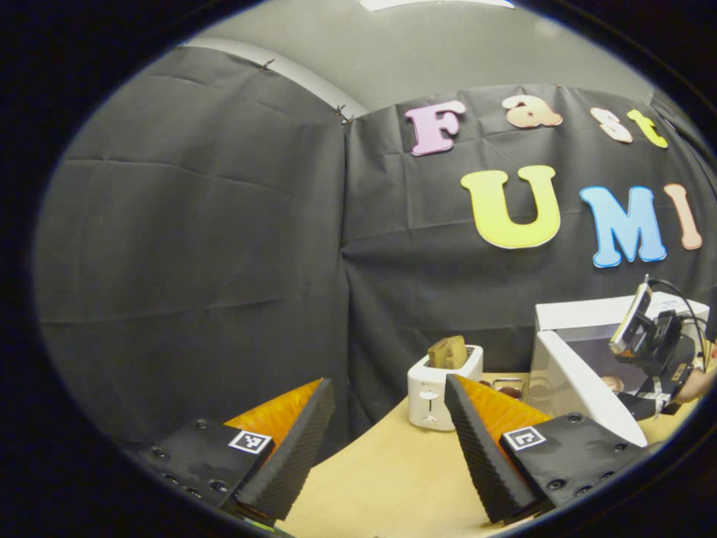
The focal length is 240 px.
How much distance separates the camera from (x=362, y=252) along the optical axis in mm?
909

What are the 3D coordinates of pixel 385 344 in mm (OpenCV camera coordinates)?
(95, 323, 849)

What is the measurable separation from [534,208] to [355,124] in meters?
1.03

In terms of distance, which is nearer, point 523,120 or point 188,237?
point 188,237

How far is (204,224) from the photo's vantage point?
55.7 centimetres

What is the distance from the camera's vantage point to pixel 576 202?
52.6 centimetres

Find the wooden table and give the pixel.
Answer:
(395, 479)

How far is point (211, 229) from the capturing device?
574 mm

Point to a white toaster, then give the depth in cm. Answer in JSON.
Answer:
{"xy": [435, 384], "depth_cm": 39.2}

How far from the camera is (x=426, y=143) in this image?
0.88 m

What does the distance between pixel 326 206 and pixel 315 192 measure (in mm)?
79

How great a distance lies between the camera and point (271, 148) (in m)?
0.74

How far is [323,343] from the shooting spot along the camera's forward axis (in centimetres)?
78.9

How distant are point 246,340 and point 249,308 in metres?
0.10

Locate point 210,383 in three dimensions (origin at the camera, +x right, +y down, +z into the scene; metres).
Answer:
(-0.411, 0.340, 0.483)

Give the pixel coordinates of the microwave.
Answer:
(611, 313)

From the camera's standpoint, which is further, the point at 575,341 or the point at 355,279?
the point at 355,279

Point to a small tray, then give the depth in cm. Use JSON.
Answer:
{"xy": [506, 387], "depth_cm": 39.5}

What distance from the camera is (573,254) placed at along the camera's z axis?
1.743 ft

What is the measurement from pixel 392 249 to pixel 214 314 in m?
0.63

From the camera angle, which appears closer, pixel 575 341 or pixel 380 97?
pixel 575 341
